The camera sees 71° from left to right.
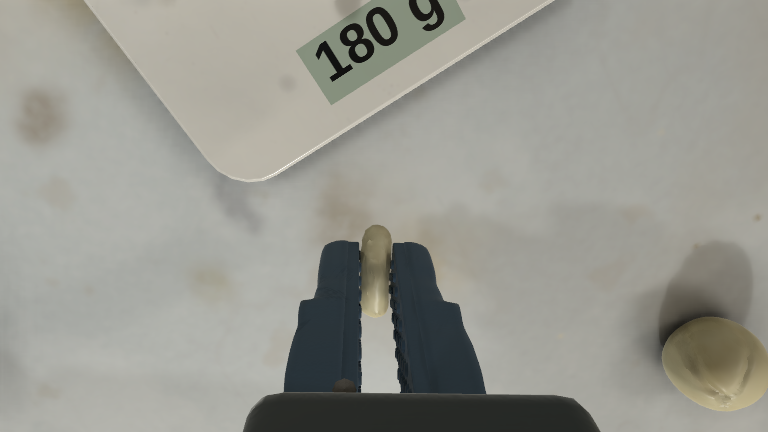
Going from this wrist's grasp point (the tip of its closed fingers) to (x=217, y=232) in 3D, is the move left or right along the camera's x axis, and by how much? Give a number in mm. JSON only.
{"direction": "left", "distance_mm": 73}

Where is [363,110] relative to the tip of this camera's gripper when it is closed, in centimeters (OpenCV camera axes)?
(-0.5, -5.7, 4.2)

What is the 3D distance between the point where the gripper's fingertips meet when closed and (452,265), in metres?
0.095

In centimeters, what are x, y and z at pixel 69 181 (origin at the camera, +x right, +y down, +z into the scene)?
(-13.7, -1.5, 23.4)

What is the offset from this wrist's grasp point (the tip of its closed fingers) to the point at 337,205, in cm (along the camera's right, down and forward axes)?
(-1.8, -2.0, 7.5)

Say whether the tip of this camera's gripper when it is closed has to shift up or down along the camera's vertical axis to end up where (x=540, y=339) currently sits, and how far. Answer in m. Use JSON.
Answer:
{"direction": "down", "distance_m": 0.047}

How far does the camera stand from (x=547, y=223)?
0.820 feet

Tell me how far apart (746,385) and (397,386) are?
16.2cm

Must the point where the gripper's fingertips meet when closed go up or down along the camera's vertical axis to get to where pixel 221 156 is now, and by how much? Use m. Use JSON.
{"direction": "up", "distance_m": 0.039}

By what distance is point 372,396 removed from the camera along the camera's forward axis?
0.048 meters

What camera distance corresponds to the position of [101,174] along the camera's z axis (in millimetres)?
233

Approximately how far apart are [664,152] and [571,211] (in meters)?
0.048

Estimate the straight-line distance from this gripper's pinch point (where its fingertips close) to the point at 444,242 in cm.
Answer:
8.9

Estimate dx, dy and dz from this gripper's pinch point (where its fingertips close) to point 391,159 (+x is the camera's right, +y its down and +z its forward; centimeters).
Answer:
(0.6, -4.1, 6.8)

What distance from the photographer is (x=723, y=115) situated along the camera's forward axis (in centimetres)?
23.5

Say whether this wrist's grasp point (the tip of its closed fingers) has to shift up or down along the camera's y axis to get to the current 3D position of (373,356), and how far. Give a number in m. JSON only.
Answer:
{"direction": "down", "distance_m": 0.056}

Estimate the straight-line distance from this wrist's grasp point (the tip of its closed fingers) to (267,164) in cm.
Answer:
7.5

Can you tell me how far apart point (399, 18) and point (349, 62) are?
0.024 metres

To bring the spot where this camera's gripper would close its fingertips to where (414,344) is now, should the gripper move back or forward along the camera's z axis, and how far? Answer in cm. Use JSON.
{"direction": "back", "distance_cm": 5.5}

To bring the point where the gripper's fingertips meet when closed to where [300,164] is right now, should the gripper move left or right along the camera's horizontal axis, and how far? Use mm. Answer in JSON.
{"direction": "left", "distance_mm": 34}
